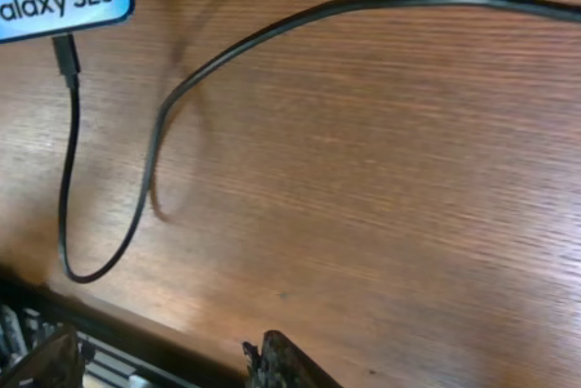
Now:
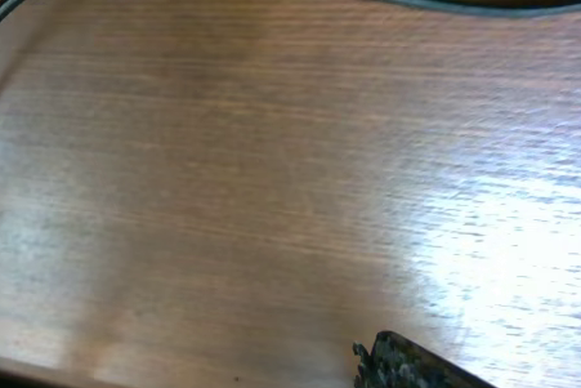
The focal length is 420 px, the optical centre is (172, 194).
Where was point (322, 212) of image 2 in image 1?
[504, 219]
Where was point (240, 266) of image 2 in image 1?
[400, 262]
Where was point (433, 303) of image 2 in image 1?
out of view
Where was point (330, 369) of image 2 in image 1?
[480, 379]
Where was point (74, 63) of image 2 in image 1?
[271, 60]
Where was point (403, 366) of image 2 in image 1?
on the gripper
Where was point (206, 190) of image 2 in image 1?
[380, 186]
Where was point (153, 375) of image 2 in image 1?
hidden
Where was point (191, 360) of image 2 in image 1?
[327, 346]
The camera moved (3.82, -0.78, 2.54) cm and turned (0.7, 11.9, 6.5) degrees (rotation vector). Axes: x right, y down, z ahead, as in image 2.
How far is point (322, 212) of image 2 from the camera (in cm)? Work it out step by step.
Match in image 1: (504, 219)
Lens distortion: small
Without the rotation = (504, 219) rotated by (-0.7, -11.9, -6.5) degrees = (382, 192)
Parallax in x = 382 - 322 = 60 px
Pixels from centre = 382 - 172 = 210 px
Depth = (focal length * move right - pixels from centre * move ahead) / parallax = (420 * 3.82 - 210 * 2.54) / 60 = (1604.4 - 533.4) / 60 = 1071 / 60 = 17.9 cm
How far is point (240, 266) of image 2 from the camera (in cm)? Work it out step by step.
Match in image 1: (400, 262)
Lens distortion: small
Without the rotation = (400, 262) rotated by (-0.7, -11.9, -6.5) degrees = (303, 242)
Parallax in x = 303 - 240 = 63 px
Pixels from centre = 303 - 172 = 131 px
Depth = (focal length * move right - pixels from centre * move ahead) / parallax = (420 * 3.82 - 131 * 2.54) / 63 = (1604.4 - 332.74) / 63 = 1271.66 / 63 = 20.2 cm
